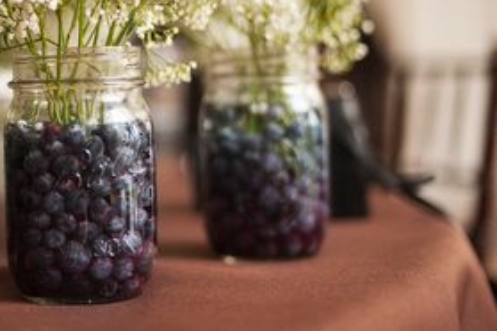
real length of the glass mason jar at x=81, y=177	5.1 inches
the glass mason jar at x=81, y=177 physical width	3.0 inches
